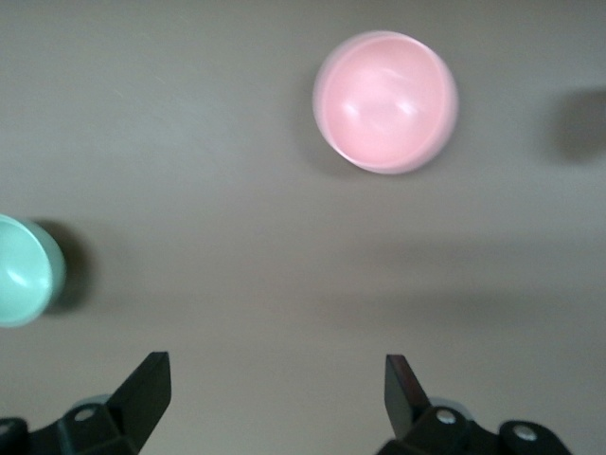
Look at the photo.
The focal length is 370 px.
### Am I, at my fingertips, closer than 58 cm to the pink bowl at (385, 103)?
yes

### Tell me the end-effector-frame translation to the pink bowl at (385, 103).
right by 10.5 cm, then up by 17.1 cm, then forward by 27.2 cm

